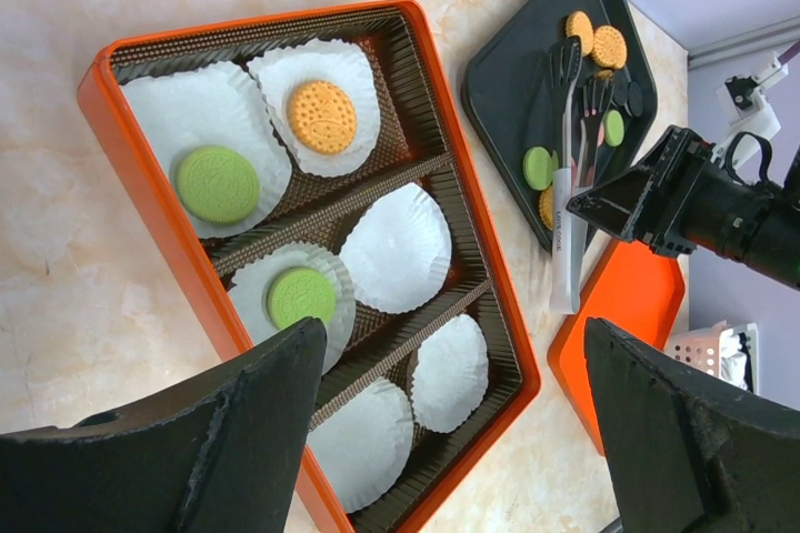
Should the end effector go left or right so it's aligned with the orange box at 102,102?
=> left
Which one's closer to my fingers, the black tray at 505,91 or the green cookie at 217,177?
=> green cookie
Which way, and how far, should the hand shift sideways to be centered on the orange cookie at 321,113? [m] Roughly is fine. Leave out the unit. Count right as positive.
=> -0.09
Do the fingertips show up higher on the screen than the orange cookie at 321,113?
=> no
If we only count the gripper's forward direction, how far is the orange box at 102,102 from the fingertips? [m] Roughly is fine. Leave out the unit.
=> 0.11
